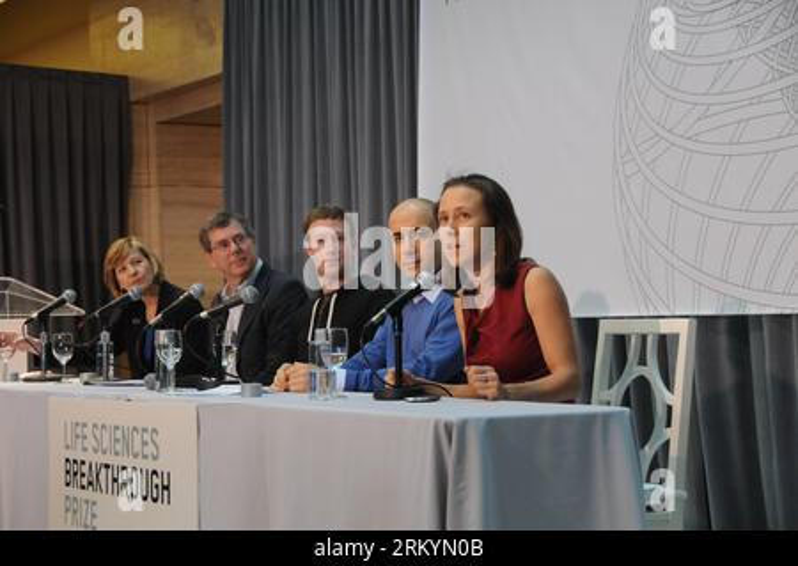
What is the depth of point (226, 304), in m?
3.250
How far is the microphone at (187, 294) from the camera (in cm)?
351.2
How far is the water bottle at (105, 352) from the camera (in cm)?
397.3
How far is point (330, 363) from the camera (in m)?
2.885
